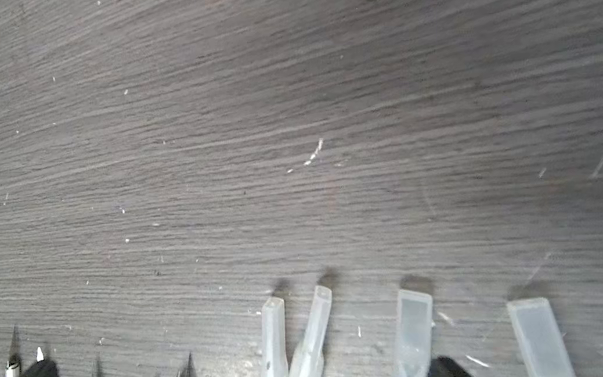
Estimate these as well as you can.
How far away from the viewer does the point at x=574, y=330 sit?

Around 142mm.

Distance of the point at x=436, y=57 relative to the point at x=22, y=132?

I get 234mm.

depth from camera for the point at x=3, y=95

Looks like 220mm.

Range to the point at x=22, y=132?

219mm from the camera.

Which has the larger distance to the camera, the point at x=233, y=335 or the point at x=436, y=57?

The more distant is the point at x=233, y=335.

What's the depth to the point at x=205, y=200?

About 182mm from the camera.

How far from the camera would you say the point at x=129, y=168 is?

Somewhere near 194mm.

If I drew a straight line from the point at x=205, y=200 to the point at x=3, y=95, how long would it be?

Estimated: 159mm.

